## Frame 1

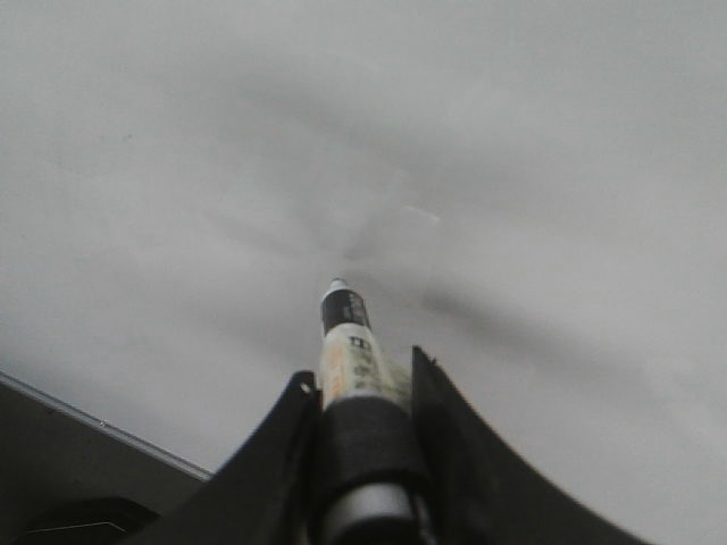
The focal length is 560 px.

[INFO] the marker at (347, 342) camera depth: 13 cm.
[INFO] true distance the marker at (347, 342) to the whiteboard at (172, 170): 13 cm.
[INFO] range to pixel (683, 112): 14 cm.
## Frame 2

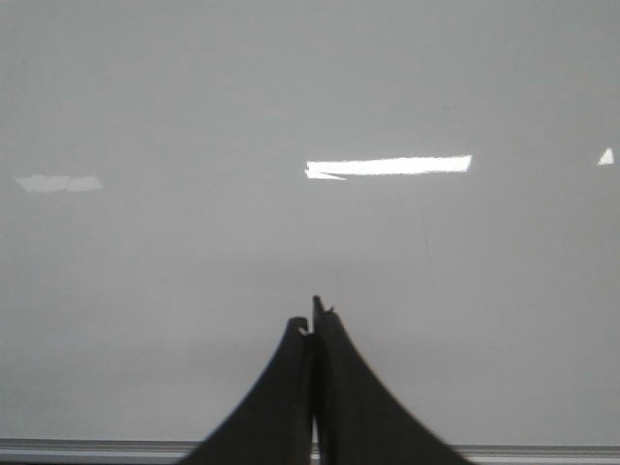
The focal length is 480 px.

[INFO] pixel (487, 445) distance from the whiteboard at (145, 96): 36 cm.
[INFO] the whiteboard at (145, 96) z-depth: 36 cm.
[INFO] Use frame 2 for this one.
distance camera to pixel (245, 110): 35 cm.
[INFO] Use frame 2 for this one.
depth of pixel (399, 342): 34 cm.
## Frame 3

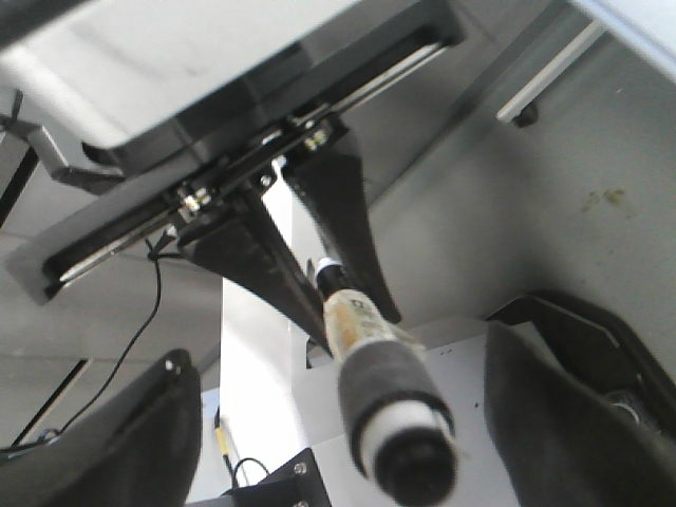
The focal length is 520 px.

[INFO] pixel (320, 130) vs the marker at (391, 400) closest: The marker at (391, 400).
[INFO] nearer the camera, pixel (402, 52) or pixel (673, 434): Pixel (402, 52).
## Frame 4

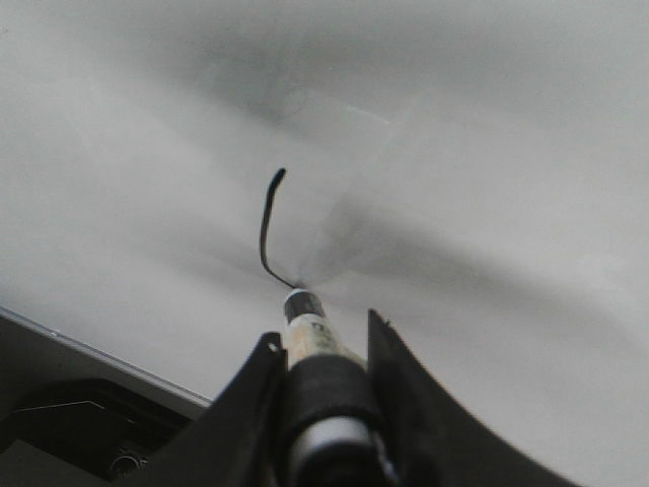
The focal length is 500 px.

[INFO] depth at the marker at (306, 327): 13 cm.
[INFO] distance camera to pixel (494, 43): 14 cm.
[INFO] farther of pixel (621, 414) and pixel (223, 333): Pixel (223, 333).
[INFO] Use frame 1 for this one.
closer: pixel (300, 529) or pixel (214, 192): Pixel (300, 529).
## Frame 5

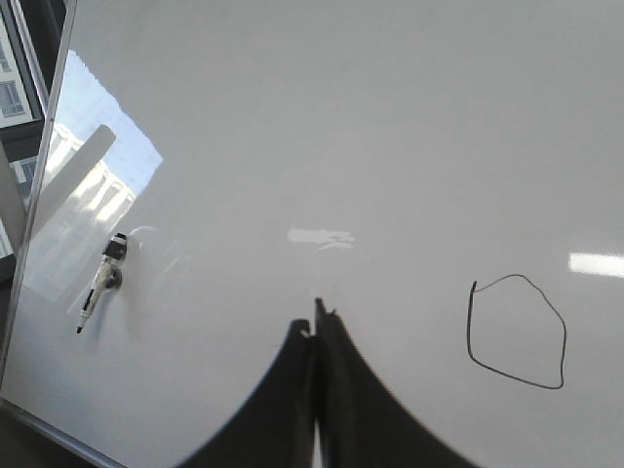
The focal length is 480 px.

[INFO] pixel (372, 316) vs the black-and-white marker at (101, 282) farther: The black-and-white marker at (101, 282).
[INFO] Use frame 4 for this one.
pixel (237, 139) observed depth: 18 cm.
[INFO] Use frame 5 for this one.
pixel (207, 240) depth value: 57 cm.
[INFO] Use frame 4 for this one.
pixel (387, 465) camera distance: 7 cm.
